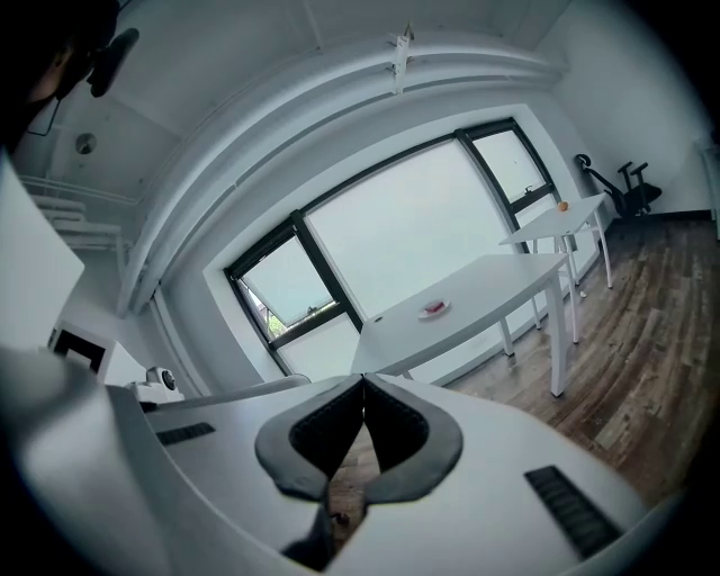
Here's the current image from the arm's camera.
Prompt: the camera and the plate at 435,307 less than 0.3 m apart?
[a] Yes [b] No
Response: [b] No

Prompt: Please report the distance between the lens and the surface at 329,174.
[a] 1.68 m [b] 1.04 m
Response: [b] 1.04 m

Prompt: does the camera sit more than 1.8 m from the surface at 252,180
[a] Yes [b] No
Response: [b] No

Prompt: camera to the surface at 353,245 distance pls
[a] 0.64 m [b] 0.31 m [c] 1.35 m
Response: [c] 1.35 m

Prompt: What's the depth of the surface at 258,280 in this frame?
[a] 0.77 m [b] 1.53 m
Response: [b] 1.53 m

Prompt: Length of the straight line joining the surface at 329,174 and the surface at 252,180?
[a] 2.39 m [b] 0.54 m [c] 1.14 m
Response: [b] 0.54 m

